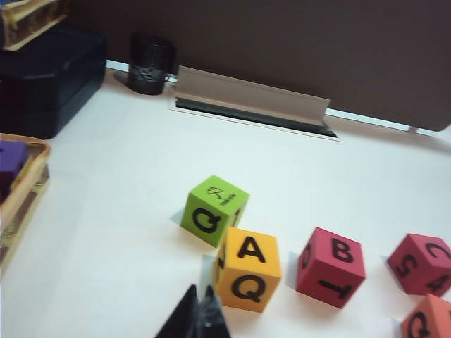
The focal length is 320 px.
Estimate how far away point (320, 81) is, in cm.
78.2
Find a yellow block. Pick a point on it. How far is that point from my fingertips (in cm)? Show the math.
Where the fingertips would meet: at (200, 297), depth ~ 9.5 cm
Yellow block: at (248, 270), depth ~ 27.2 cm
Ahead = object depth - fingertip depth = 27.2 - 9.5 = 17.7 cm
Right of the fingertips ~ 2.4 cm
Down from the fingertips ~ 4.7 cm
Total distance = sqrt(ahead**2 + right**2 + down**2) = sqrt(17.7**2 + 2.4**2 + 4.7**2) = 18.5 cm
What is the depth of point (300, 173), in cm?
54.7
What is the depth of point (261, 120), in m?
0.700
